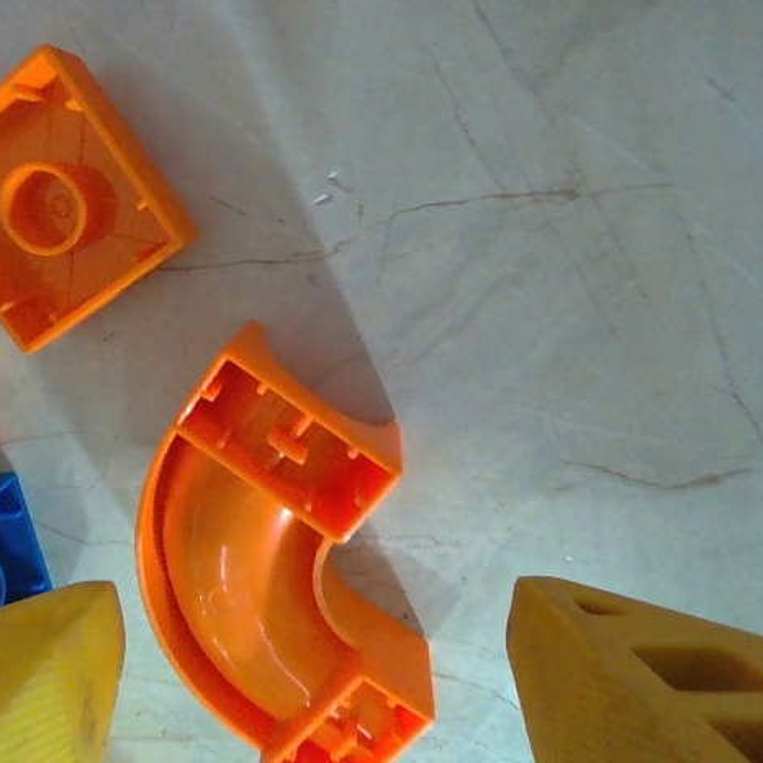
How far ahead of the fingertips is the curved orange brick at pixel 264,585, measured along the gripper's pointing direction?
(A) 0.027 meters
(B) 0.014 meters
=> (B)
